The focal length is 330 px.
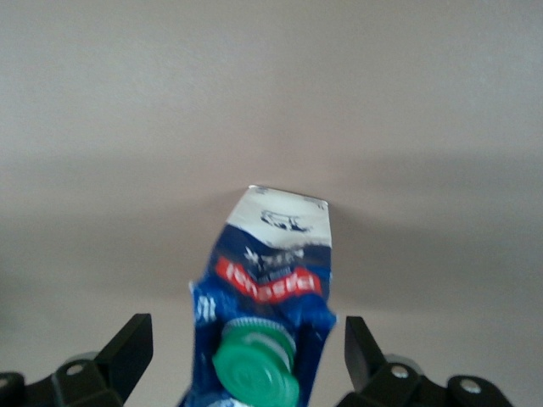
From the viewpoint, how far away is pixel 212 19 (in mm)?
272

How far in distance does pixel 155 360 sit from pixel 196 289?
301mm

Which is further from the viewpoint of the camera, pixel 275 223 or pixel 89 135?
pixel 89 135

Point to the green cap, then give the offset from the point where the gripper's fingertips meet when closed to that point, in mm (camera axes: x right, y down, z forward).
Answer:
[254, 373], offset (4, 0, -48)

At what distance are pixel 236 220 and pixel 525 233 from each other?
260 millimetres

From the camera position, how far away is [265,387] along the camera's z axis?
0.116m

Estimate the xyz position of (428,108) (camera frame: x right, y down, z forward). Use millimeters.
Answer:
(129, -80, 272)

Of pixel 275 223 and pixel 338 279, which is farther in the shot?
pixel 338 279

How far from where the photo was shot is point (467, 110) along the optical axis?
0.882ft

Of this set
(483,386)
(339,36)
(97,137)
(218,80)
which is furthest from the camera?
(97,137)

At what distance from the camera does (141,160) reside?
1.027 feet

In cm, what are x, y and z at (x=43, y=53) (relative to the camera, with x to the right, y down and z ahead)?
(-20.9, -13.7, 29.5)

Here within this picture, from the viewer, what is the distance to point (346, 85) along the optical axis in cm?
27.4

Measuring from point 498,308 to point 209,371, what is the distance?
1.012 feet

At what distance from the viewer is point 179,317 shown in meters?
0.358

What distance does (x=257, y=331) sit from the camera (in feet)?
0.397

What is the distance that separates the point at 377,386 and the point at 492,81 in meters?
0.267

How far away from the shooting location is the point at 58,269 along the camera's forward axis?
0.359 metres
